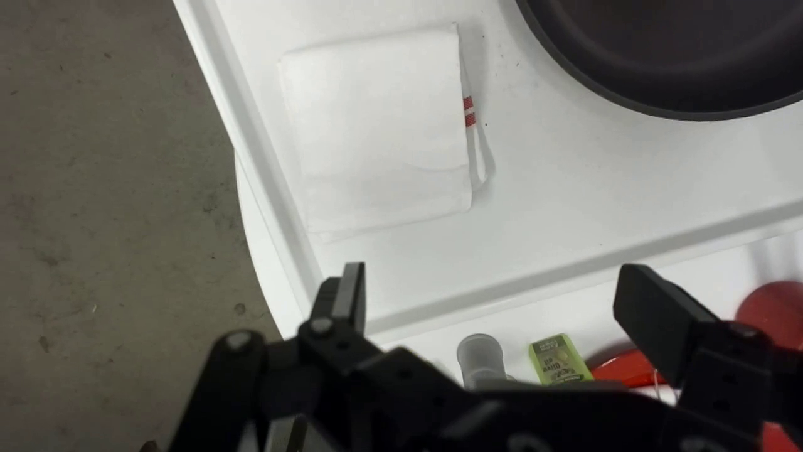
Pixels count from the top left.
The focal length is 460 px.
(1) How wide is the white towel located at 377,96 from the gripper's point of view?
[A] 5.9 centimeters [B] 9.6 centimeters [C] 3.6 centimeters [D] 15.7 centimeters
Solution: [D]
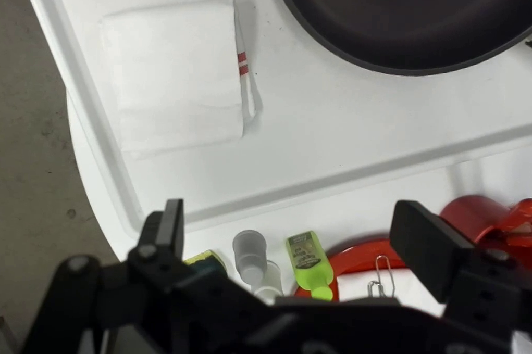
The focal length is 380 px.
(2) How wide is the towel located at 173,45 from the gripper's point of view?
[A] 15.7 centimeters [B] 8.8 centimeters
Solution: [A]
